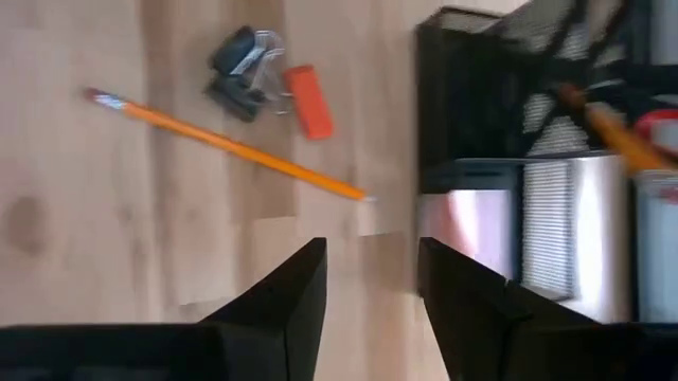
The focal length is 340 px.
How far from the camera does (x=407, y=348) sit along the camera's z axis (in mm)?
267

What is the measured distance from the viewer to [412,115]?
0.868 feet

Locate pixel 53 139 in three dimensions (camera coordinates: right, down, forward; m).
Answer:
(-0.166, -0.030, 0.194)

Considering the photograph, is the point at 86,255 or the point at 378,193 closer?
the point at 86,255

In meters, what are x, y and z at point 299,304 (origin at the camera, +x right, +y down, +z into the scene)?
(-0.009, 0.022, 0.067)

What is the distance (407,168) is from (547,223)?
12.1 cm

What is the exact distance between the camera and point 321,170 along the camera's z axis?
0.242 m

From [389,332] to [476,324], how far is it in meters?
0.207

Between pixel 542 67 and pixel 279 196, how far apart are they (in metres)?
0.192

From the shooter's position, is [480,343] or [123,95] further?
[123,95]

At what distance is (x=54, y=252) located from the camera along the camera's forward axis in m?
0.195

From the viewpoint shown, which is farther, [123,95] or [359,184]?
[359,184]

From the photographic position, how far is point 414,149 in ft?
0.871

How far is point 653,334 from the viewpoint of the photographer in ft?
0.118

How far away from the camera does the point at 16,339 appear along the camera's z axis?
0.035 metres

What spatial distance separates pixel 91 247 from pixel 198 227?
0.059 m

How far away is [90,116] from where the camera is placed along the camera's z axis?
0.199 metres
